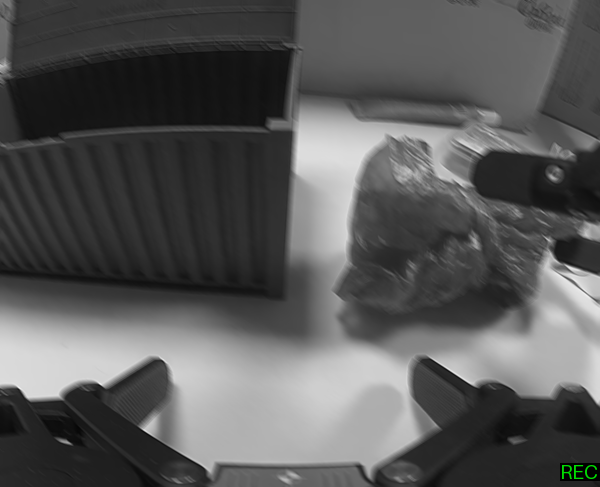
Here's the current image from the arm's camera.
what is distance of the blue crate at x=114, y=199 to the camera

14.3 centimeters.

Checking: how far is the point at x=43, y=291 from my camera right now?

17.7 centimeters.

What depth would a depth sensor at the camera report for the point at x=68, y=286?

18.2 centimeters.

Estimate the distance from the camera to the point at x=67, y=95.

20.7 centimeters.

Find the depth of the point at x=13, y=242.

16.1 centimeters.

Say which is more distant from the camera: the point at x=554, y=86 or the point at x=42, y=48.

The point at x=554, y=86.

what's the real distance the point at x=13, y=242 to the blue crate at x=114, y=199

8.2 centimeters.

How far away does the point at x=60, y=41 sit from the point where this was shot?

18.6 centimeters.

